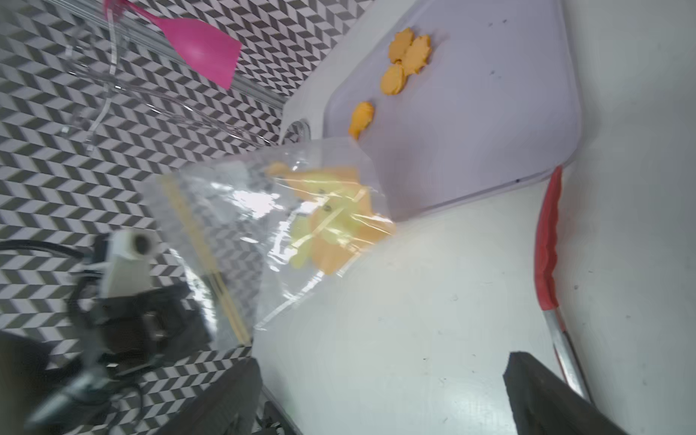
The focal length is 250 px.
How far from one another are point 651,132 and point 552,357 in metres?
0.143

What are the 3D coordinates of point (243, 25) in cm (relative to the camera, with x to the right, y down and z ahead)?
(-22.7, -39.2, 57.9)

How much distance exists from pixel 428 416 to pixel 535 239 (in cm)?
17.6

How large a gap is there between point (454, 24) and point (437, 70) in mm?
45

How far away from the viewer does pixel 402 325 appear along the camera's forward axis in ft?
0.870

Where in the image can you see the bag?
(284, 218)

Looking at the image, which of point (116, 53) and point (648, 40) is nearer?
point (648, 40)

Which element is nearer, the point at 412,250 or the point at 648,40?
the point at 648,40

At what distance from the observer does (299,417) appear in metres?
0.391

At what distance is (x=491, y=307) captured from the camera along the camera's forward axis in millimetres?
197

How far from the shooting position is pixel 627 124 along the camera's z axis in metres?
0.151

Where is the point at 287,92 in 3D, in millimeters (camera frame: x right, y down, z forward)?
(-172, -339, 754)

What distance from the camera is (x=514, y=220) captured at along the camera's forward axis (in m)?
0.194

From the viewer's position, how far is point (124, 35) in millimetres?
618

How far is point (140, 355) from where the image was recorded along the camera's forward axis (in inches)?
9.36

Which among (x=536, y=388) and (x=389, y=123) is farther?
(x=389, y=123)

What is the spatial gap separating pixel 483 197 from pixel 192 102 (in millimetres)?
773

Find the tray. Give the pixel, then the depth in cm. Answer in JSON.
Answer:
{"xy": [475, 109], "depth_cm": 23.7}

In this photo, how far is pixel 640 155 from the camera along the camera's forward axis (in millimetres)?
144
